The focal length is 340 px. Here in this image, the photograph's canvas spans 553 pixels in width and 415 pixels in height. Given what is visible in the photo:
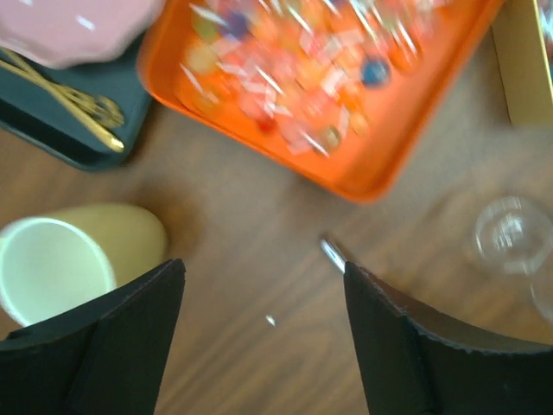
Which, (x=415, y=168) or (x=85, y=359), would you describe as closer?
(x=85, y=359)

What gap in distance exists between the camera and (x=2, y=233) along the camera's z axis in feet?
1.059

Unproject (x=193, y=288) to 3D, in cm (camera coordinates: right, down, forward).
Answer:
(-8.3, 7.3, 31.3)

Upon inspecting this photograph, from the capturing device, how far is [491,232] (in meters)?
0.273

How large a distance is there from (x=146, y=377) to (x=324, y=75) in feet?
0.762

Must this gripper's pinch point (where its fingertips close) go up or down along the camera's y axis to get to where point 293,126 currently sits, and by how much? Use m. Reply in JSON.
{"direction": "up", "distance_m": 0.091}

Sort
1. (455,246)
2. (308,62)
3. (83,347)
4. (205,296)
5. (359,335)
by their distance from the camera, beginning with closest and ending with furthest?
1. (83,347)
2. (359,335)
3. (308,62)
4. (455,246)
5. (205,296)

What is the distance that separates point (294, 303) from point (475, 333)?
0.793ft

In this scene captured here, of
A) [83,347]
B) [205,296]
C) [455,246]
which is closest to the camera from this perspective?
[83,347]

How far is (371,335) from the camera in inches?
4.21

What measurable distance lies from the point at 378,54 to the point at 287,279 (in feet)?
0.650

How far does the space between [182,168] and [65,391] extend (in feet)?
0.794

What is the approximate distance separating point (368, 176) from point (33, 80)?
29.6cm

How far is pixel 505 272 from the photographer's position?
278 mm

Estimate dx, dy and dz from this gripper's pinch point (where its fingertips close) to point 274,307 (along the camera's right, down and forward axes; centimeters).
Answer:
(0.1, 6.4, 16.0)

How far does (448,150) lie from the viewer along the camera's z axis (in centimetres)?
26.5

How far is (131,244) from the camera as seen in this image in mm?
234

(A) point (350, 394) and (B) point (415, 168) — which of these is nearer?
(B) point (415, 168)

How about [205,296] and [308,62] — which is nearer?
[308,62]

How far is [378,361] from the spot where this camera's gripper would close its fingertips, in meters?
0.064

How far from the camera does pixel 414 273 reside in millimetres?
287

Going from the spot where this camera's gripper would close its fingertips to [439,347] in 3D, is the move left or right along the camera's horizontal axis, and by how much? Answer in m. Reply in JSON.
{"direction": "right", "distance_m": 0.038}

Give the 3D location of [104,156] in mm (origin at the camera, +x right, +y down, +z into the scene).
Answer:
(-153, -46, 288)

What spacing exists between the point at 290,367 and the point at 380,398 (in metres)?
0.241

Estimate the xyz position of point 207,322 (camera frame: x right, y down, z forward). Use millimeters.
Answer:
(-70, 106, 318)

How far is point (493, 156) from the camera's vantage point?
0.860 feet

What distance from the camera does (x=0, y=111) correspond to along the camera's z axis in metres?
0.286
